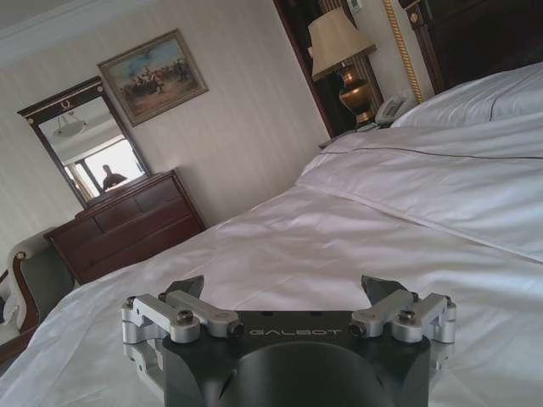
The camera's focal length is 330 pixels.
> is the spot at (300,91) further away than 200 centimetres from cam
yes
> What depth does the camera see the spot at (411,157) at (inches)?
It's roughly 32.9 inches from the lens.
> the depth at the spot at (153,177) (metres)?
It's roughly 2.816 metres from the lens.
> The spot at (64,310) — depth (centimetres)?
I'd estimate 120.7 centimetres.
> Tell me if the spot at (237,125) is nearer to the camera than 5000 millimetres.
yes
